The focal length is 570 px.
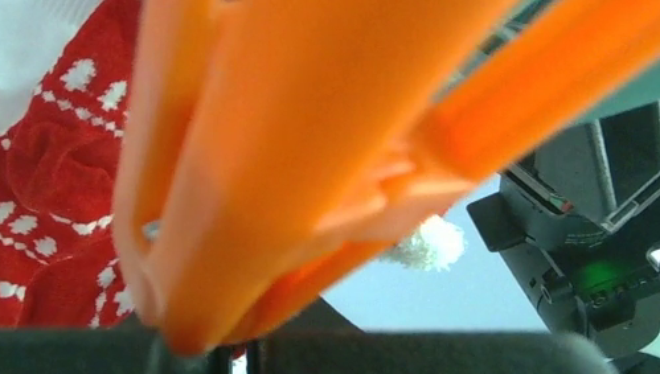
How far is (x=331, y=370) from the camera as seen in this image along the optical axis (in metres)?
0.034

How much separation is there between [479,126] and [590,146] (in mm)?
115

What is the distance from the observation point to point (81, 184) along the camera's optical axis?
0.178 metres

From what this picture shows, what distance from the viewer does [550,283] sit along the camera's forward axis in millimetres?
298

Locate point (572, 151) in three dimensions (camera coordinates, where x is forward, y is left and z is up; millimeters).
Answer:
(158, -63, 10)

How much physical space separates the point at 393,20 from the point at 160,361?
0.094 feet

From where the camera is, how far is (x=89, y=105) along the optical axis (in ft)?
0.589

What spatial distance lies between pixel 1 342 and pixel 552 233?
0.907 ft

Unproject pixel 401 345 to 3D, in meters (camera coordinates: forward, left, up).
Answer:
(0.035, -0.004, -0.009)

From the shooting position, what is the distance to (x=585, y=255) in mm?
290

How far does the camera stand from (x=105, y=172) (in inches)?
7.03

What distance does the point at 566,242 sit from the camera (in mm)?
284

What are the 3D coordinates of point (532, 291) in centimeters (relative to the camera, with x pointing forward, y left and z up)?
(31.4, -10.3, -5.3)

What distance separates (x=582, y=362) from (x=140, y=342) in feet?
0.087

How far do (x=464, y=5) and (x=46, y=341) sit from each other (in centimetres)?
3.5

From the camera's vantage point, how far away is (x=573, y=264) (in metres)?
0.292

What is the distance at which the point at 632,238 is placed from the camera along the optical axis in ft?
0.943
